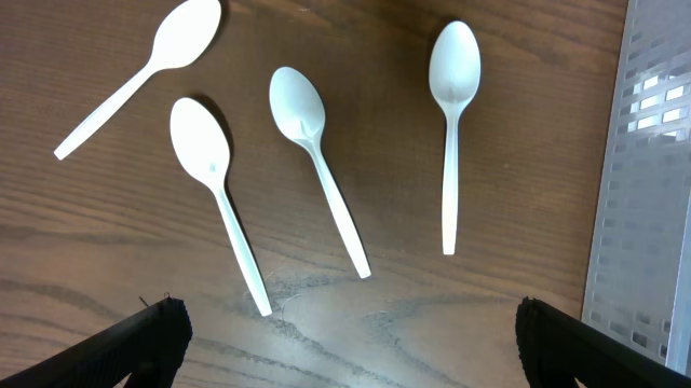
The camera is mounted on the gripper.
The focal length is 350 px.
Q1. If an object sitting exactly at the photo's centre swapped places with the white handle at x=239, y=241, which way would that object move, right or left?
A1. left

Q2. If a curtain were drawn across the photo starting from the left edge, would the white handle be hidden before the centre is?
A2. yes

